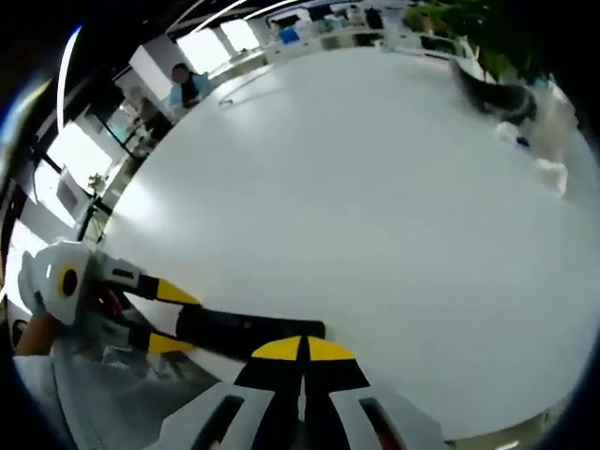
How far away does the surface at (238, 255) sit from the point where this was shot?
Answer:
0.196m
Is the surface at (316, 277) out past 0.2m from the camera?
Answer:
No
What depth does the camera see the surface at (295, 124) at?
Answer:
0.284m
